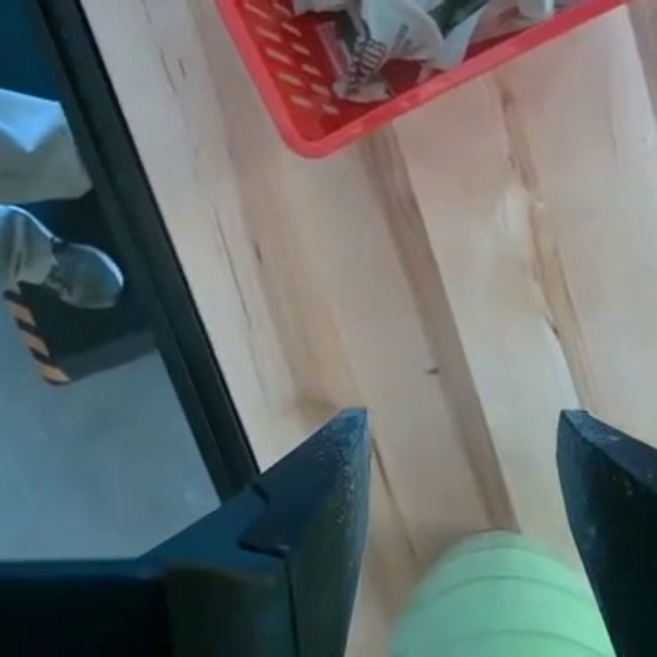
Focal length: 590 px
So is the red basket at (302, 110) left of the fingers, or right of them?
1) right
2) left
2
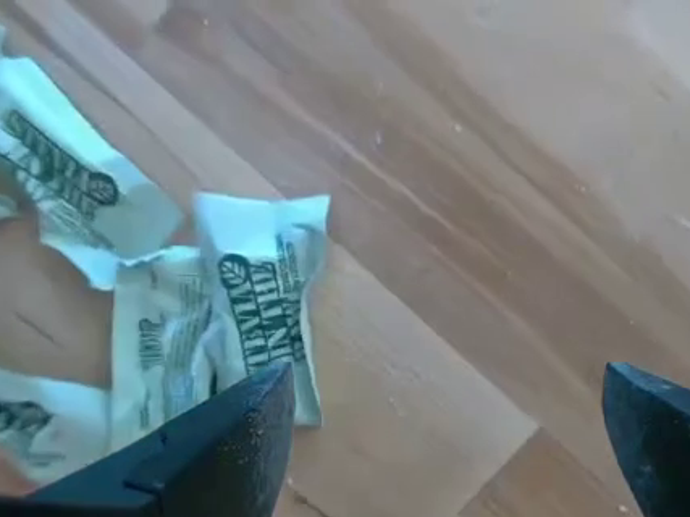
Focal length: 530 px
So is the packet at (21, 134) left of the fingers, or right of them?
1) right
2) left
2
